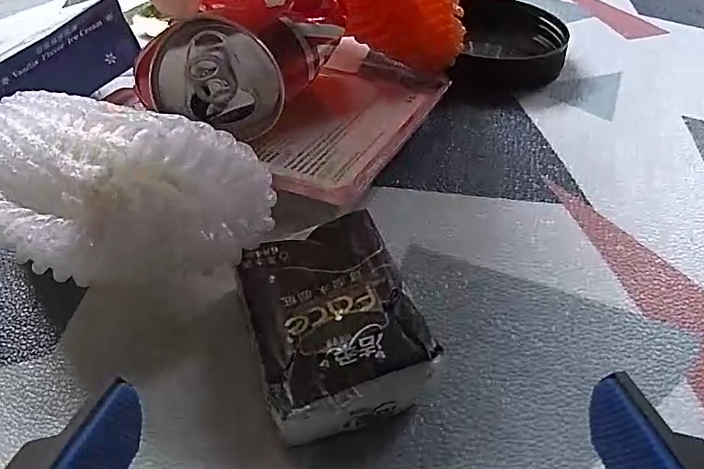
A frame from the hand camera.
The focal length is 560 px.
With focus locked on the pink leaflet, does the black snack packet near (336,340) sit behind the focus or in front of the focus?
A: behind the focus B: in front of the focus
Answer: B
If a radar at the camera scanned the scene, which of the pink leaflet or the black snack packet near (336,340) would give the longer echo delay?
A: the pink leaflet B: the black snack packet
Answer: A
